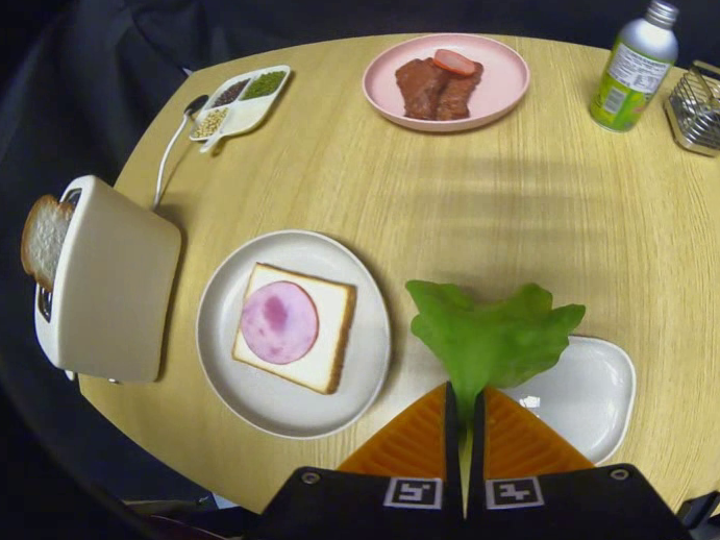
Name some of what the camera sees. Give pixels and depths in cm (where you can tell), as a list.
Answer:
- lettuce leaf (493,335)
- wire basket (704,112)
- bottle (636,68): 18.1 cm
- bread slice (334,332): 28.5 cm

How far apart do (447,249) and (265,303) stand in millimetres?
179

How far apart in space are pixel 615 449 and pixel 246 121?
2.007 ft

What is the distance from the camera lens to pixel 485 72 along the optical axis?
35.2cm

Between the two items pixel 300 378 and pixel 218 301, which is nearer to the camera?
pixel 300 378

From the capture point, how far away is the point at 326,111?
1.357 feet

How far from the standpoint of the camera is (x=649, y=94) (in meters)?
0.20

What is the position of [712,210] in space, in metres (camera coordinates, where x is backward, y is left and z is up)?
(-0.211, -0.363, 0.070)

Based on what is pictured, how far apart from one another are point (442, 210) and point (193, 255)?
1.014 ft

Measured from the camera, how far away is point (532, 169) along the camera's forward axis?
0.29 m

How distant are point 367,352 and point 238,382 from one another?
146mm

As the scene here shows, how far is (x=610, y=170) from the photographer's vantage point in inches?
10.49

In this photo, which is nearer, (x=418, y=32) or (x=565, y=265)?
(x=565, y=265)

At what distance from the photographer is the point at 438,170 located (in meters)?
0.33

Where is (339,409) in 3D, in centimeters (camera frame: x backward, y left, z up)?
(-27.5, 2.6, -13.6)

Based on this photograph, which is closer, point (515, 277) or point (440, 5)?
point (515, 277)

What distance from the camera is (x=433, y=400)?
0.414 feet

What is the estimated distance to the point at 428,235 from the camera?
308mm
